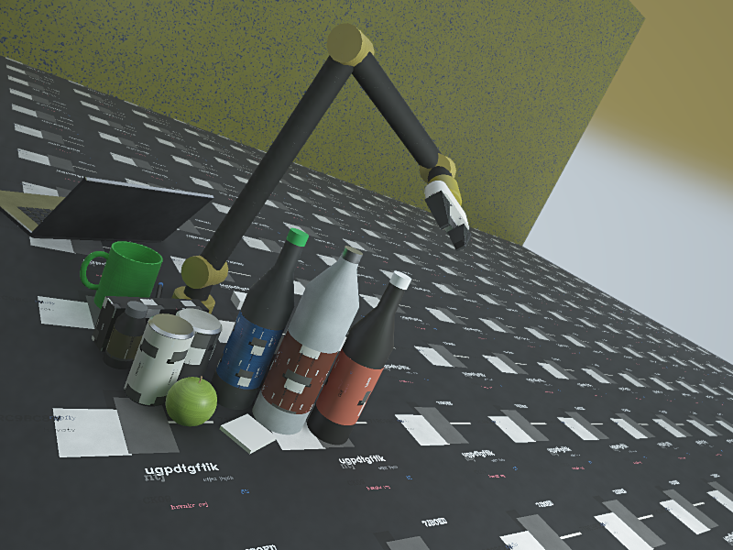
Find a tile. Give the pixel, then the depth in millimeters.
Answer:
[247, 433], 814 millimeters

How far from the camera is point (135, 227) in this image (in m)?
1.264

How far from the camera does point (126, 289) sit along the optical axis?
0.960 meters

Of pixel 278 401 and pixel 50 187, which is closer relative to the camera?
pixel 278 401

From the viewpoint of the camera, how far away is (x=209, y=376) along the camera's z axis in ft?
3.026

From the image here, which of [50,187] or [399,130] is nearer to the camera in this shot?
[399,130]

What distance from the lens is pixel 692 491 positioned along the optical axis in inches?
54.84

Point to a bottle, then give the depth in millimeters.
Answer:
(310, 346), 816 millimeters

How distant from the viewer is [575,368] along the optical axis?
6.705ft

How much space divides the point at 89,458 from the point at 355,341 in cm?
39.2

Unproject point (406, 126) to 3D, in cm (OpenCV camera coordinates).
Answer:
(7.5, -27.9, 102.3)

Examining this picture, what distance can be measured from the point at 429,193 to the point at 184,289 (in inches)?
20.81

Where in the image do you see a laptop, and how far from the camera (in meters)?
(103, 212), 1.143 meters

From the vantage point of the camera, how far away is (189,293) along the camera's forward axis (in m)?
1.084

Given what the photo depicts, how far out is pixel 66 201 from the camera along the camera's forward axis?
41.23 inches

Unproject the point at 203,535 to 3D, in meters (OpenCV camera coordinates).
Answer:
(-0.185, 0.297, 0.617)

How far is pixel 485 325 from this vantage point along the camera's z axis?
2.039 m

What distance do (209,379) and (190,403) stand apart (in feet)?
0.554

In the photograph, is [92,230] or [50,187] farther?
[50,187]

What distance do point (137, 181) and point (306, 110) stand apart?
3.553ft
